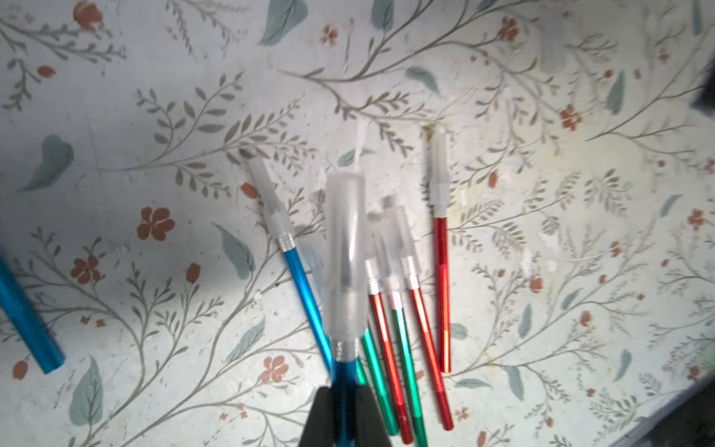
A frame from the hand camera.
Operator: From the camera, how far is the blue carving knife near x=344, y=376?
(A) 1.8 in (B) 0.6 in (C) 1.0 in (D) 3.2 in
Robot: (D) 3.2 in
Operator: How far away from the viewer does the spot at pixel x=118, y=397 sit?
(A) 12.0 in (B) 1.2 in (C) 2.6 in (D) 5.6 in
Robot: (D) 5.6 in
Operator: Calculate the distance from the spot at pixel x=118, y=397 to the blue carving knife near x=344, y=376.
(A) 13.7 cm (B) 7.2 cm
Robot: (A) 13.7 cm
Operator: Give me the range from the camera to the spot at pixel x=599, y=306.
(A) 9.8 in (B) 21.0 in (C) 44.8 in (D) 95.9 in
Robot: (A) 9.8 in
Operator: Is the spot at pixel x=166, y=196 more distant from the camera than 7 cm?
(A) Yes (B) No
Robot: (A) Yes
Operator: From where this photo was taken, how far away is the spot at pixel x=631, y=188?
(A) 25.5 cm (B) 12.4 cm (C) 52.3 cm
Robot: (A) 25.5 cm
